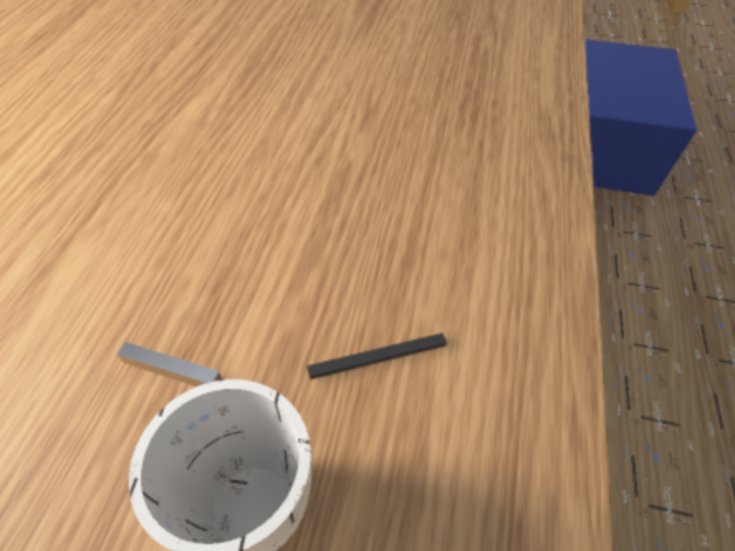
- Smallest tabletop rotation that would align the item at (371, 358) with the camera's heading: 72°
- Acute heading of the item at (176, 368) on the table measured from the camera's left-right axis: 18°
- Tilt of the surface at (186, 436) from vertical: 5°
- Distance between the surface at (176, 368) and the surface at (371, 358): 13 centimeters
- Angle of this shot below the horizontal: 51°
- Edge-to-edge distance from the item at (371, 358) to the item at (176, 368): 6 centimeters
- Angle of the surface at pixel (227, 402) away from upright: 3°
